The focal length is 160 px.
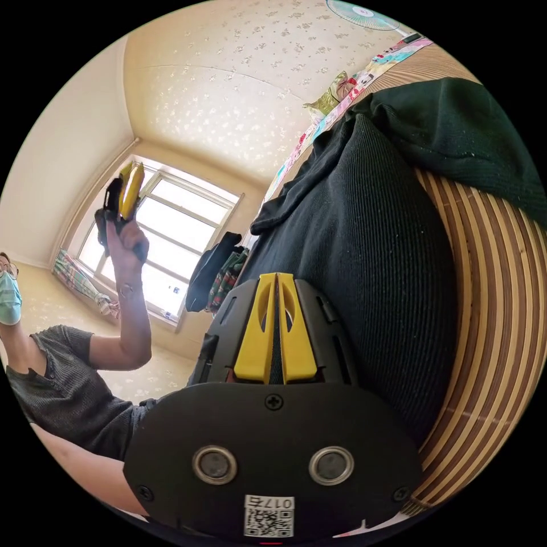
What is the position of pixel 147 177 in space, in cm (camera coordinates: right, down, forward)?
(-233.6, -188.7, 202.4)

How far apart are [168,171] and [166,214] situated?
860mm

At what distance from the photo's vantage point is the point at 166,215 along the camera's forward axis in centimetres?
216.3

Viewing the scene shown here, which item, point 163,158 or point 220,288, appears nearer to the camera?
point 220,288

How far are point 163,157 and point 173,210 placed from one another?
1.084m

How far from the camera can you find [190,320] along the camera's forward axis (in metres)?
2.001

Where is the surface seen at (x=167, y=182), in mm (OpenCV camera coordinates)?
(-1932, -1771, 2195)

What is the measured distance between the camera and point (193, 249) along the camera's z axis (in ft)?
7.388

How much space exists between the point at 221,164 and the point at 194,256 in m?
1.582

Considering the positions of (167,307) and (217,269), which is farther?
(167,307)

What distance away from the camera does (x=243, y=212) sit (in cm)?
236.5

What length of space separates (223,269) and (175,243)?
1900 millimetres

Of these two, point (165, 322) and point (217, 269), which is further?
point (165, 322)

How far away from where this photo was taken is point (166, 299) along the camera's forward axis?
80.31 inches

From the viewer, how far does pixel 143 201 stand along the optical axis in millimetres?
2012

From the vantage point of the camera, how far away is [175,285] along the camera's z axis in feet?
6.956

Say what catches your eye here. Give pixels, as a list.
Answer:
- black long sleeve [364, 245]

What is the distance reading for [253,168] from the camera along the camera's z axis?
2.096 meters
